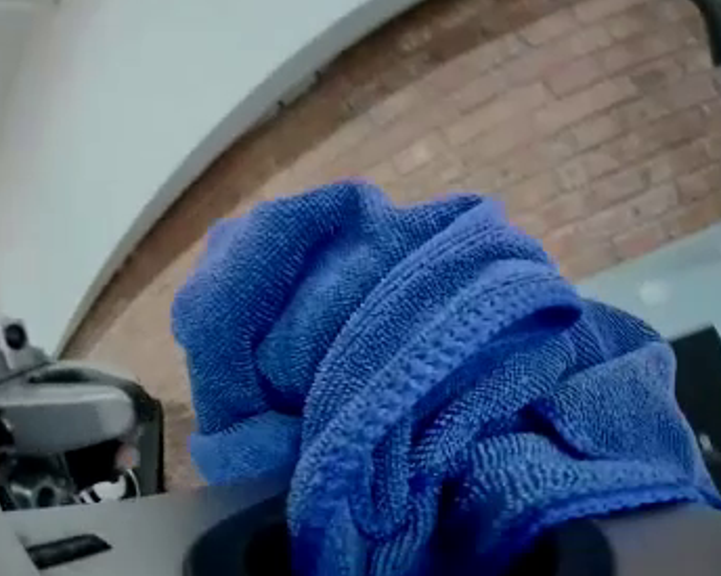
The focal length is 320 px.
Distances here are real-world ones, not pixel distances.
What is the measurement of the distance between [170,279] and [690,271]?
148.3 cm

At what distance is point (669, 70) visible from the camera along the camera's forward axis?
37.2cm

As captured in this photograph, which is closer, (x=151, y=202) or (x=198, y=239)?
(x=151, y=202)

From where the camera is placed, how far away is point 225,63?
0.625 metres

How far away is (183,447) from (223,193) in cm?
138.9

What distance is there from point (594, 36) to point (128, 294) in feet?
6.092

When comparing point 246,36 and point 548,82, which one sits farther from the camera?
point 246,36

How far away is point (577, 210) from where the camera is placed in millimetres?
539

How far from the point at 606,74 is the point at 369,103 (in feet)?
1.678

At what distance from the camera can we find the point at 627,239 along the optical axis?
1.660 feet

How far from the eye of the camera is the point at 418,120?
24.77 inches

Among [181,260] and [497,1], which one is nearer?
[497,1]

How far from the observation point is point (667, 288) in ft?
1.146

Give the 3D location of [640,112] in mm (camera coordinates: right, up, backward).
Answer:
(539, 354, -428)

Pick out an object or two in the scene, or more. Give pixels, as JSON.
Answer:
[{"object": "cloth", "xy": [610, 411]}]

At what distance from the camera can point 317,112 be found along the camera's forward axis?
2.368 feet

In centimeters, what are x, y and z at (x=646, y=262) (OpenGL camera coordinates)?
(54.1, 4.7, -45.8)

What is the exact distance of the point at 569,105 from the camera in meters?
0.490
